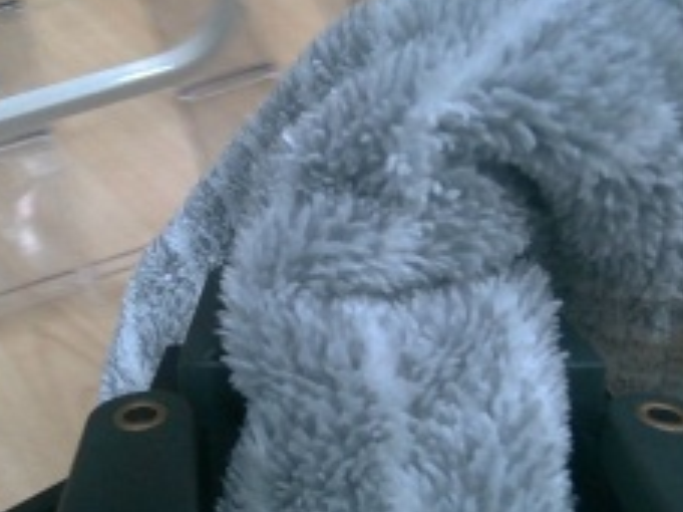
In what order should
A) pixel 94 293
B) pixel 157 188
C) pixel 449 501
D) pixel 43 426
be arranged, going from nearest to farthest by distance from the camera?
1. pixel 449 501
2. pixel 43 426
3. pixel 94 293
4. pixel 157 188

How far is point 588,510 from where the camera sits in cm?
7.1

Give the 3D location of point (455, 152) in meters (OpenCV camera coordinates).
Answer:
(0.013, -0.012, 0.076)

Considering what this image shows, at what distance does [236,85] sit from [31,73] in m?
0.092

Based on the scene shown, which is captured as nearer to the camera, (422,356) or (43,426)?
(422,356)

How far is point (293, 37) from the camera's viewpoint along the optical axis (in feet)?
0.962

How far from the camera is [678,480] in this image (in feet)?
0.205

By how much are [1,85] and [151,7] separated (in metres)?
0.076

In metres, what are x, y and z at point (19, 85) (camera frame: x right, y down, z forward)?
(-0.141, -0.074, 0.278)

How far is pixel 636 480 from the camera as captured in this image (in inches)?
2.53

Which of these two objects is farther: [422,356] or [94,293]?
[94,293]

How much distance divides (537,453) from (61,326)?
0.199 m

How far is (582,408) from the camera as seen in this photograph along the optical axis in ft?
0.248

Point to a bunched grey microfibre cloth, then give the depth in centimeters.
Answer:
(449, 302), 7.5 centimeters

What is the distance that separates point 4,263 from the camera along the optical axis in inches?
9.36

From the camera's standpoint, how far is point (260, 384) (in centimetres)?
7.4

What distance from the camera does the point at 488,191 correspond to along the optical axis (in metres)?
0.076
